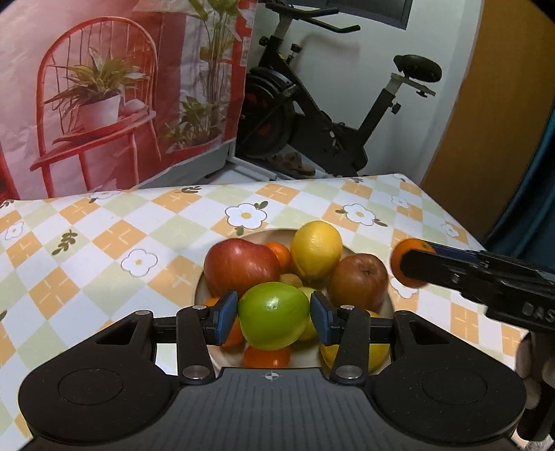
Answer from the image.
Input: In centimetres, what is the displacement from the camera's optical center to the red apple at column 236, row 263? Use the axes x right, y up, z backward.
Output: (-3.0, -2.4, -21.0)
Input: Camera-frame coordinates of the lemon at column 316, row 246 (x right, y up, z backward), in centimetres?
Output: (4.3, -1.2, -25.0)
